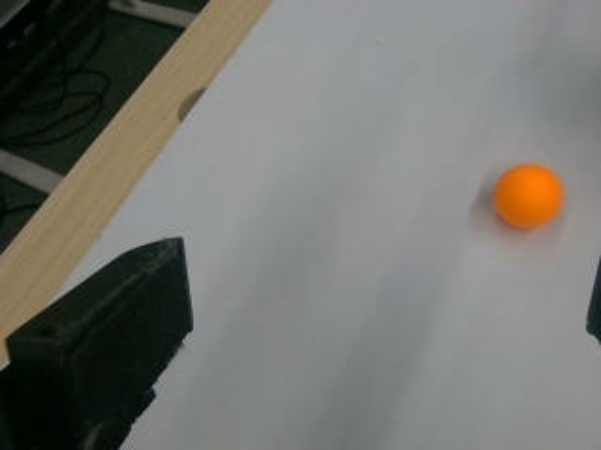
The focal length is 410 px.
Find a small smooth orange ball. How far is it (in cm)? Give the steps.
Pixel: (528, 190)
Opposite edges: (528, 164), (528, 227)
Size in pixels = 227 - 164 = 63 px
Real size ≈ 3.8 cm
Depth = focal length * real size / size in pixels = 410 * 3.8 / 63 = 24.7 cm
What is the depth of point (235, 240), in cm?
29.7
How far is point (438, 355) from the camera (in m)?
0.244
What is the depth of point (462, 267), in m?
0.264
